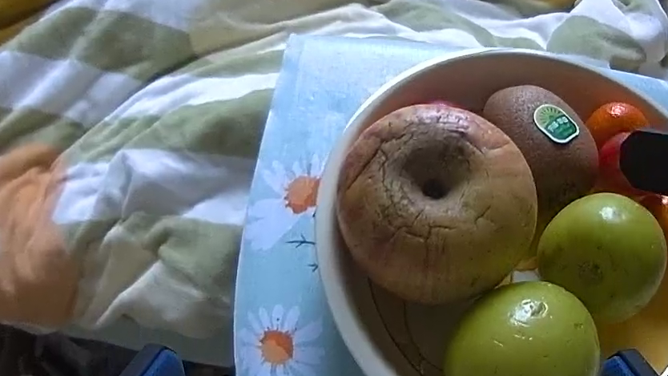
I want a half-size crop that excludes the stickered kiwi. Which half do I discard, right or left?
Right
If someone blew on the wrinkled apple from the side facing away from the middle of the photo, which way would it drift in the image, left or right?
Left
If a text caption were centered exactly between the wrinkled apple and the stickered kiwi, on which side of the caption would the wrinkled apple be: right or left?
Left
